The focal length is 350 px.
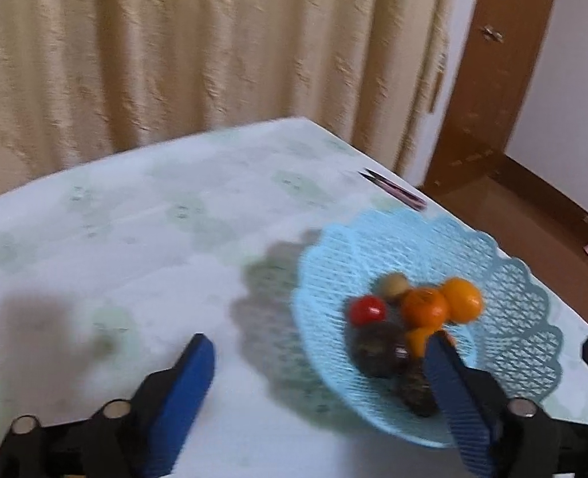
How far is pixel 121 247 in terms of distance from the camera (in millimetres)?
321

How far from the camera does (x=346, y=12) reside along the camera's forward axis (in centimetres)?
69.4

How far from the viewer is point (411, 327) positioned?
0.847 feet

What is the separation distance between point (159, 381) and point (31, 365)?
22.8cm

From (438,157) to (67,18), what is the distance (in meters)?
1.595

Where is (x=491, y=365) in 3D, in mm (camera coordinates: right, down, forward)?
(161, 104, 243)

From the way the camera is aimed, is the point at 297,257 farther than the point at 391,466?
Yes

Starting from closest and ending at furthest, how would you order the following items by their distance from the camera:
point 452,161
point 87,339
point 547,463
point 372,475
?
point 547,463
point 372,475
point 87,339
point 452,161

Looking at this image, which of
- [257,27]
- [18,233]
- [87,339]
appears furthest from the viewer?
[257,27]

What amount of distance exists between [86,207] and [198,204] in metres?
0.138

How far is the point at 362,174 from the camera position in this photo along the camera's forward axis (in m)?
0.462

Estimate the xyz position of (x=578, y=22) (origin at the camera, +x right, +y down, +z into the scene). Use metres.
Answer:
(1.715, -1.364, 1.313)

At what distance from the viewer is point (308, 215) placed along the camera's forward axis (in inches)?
15.08

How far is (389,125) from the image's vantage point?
3.097 feet

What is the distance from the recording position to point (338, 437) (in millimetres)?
206

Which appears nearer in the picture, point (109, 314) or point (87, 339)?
point (87, 339)

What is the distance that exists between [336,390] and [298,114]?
73.8 centimetres

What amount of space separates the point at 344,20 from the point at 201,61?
0.360m

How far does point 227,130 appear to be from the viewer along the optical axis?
49.8 cm

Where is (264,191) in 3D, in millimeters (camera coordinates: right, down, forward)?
(-35, -55, 411)

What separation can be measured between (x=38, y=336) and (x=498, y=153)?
99.97 inches

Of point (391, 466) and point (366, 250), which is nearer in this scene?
point (391, 466)

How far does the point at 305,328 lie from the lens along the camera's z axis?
21.3 cm
